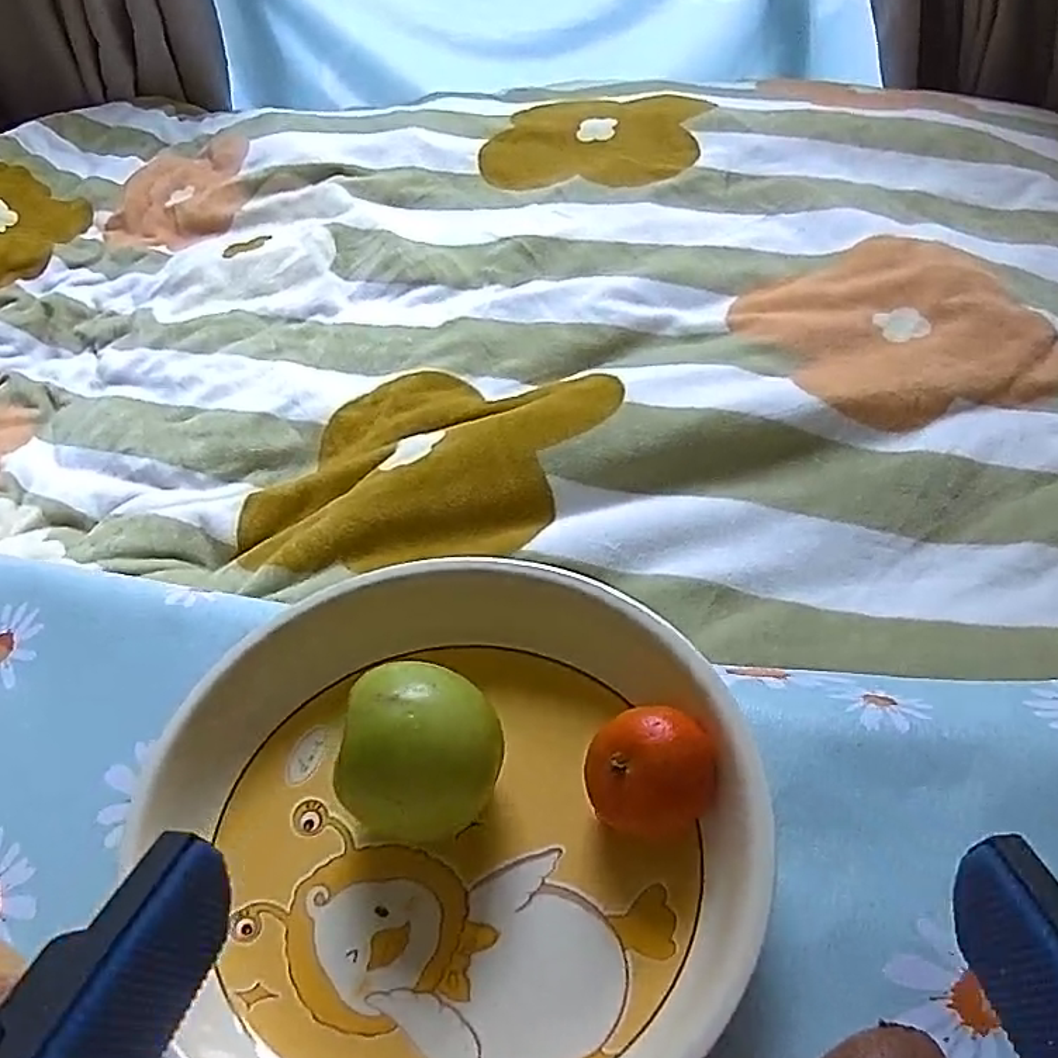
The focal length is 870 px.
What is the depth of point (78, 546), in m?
0.660
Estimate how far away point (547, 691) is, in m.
0.292
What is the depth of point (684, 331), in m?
0.703
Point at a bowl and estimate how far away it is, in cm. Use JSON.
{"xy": [460, 1013], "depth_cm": 23.0}
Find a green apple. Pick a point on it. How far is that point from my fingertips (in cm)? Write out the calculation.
Where the fingertips would meet: at (592, 838), depth ~ 12.9 cm
Green apple: at (422, 740), depth ~ 23.5 cm
Forward = object depth - fingertip depth = 23.5 - 12.9 = 10.6 cm
Right of the fingertips ~ -4.6 cm
Down from the fingertips ~ 0.2 cm
Straight-line distance = sqrt(forward**2 + right**2 + down**2) = sqrt(10.6**2 + (-4.6)**2 + 0.2**2) = 11.6 cm
